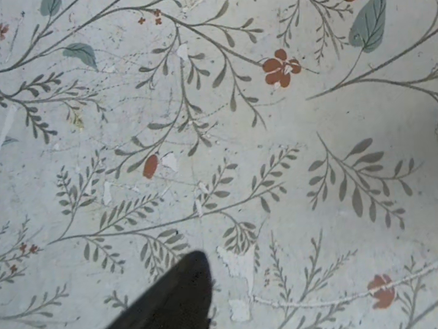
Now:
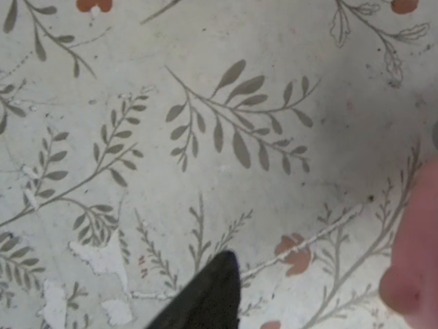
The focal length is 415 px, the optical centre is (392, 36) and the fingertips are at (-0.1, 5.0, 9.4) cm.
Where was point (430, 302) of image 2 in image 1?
out of view
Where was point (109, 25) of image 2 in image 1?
[284, 96]
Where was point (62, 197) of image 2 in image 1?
[221, 211]
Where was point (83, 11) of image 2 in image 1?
[268, 83]
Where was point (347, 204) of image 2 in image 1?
[428, 260]
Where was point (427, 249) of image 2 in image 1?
out of view
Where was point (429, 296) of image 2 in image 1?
out of view
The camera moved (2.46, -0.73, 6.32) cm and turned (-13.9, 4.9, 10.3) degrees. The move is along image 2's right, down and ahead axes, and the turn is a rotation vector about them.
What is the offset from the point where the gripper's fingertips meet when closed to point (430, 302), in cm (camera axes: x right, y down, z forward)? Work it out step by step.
Match in image 1: out of view, so can't triangulate
Depth ≈ 9.7 cm
Right of the camera ≈ 0.9 cm
Down from the camera ≈ 5.9 cm
From the fingertips = (right, down, depth) - fingertips = (0.9, 5.9, 9.7) - (-0.1, 5.0, 9.4) = (1.0, 0.9, 0.3) cm
Is that point where the fingertips would close? yes
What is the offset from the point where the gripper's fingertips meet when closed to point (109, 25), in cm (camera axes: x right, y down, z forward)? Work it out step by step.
Match in image 1: (284, 96)
Lens distortion: small
Without the rotation = (284, 96) rotated by (13.9, -4.9, -10.3) degrees = (250, 17)
Disparity in x = 250 - 109 = 141 px
Pixels from centre = 250 - 392 = -142 px
Depth = (focal length * move right - pixels from centre * move ahead) / disparity = (415 * 2.46 - (-142) * 6.32) / 141 = (1020.9 - (-897.44)) / 141 = 1918.34 / 141 = 13.6 cm
Right of the camera = (x - centre x) * depth / focal length = (109 - 392) * 13.6 / 415 = -9.3 cm
Down from the camera = (y - centre y) * depth / focal length = (25 - 36) * 13.6 / 415 = -0.4 cm
From the fingertips = (right, down, depth) - fingertips = (-9.3, -0.4, 13.6) - (-0.1, 5.0, 9.4) = (-9.2, -5.4, 4.2) cm
Is that point where the fingertips would close? no
